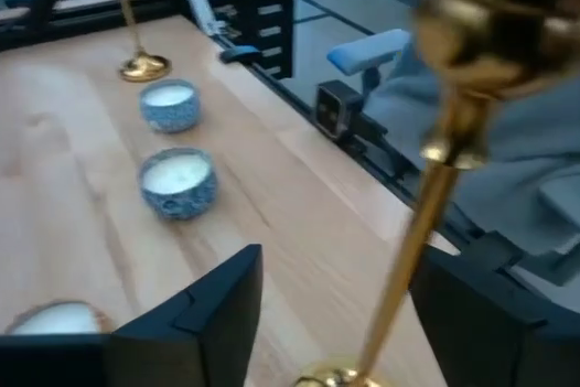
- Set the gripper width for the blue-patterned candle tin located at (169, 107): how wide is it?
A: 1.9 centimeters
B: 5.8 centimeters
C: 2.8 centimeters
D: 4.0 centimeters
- B
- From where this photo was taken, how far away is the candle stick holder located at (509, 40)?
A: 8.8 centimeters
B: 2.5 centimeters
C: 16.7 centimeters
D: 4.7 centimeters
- D
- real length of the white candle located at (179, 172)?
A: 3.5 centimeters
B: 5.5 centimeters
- B
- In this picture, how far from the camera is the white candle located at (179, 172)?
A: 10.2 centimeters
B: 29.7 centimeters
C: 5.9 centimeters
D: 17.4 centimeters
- B
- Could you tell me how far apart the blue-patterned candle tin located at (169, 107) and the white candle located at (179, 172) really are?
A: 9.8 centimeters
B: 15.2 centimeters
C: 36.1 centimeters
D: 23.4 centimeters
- A
